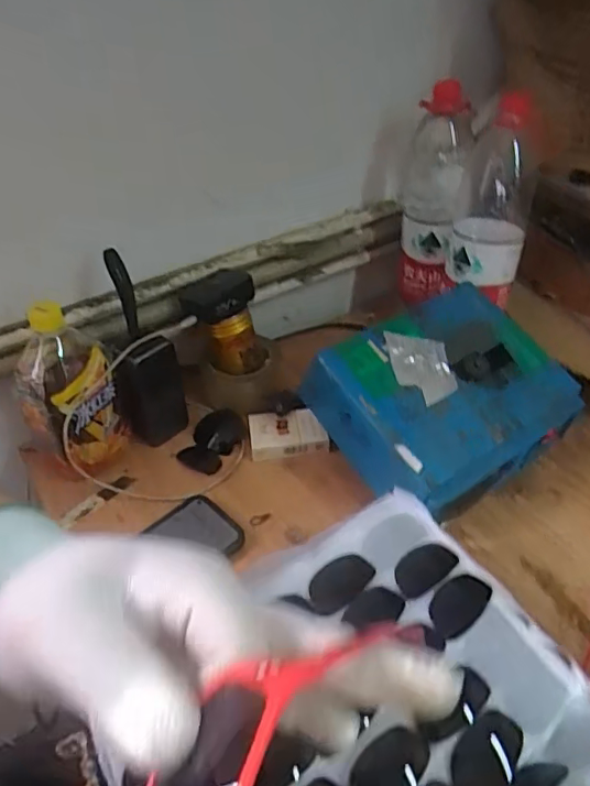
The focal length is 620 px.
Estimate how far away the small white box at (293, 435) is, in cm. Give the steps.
Endpoints: (249, 440), (326, 432)
True span ≈ 8.9 cm
Span in the image = sqrt((326 - 249)^2 + (440 - 432)^2) = 77 px
Distance = focal length * true span / span in the image = 620 * 8.9 / 77 = 71.7 cm
